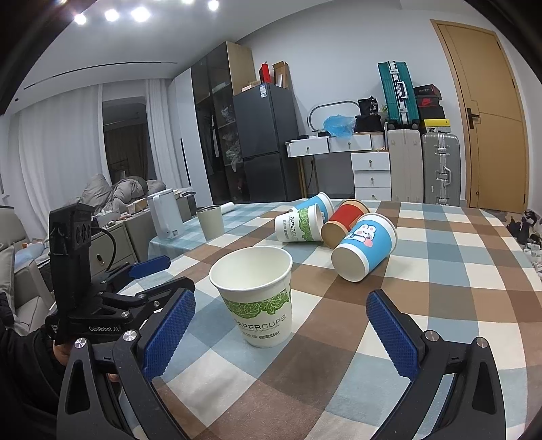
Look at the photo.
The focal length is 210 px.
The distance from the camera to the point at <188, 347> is 0.20 meters.
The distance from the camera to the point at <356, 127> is 1.73 meters.
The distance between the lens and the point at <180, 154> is 3.78 meters.
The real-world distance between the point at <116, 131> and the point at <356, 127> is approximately 4.92 meters.
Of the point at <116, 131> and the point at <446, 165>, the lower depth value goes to the point at <446, 165>.
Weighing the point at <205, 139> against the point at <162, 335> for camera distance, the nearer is the point at <162, 335>.
